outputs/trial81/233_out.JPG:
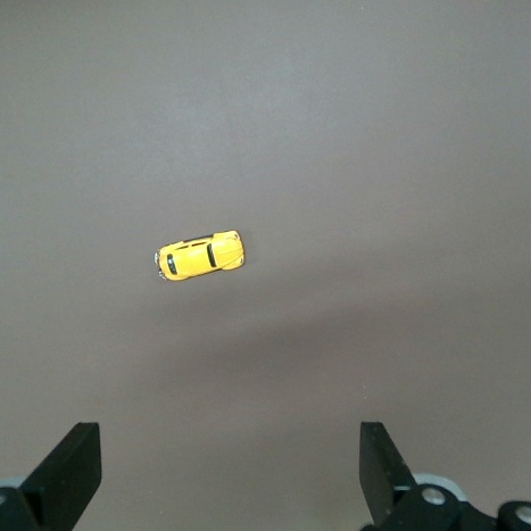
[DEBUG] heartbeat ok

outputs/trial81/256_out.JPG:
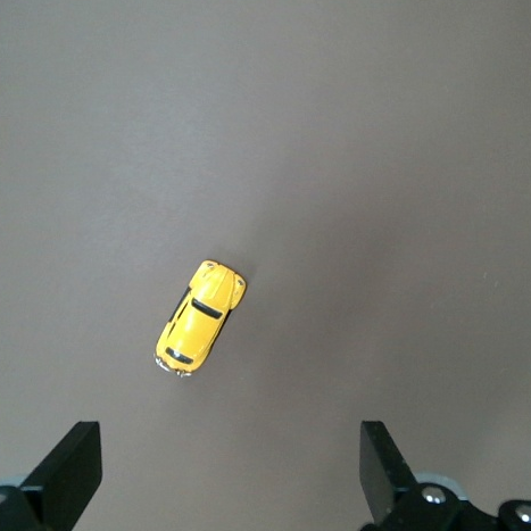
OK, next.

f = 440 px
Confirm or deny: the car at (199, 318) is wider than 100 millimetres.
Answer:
No.
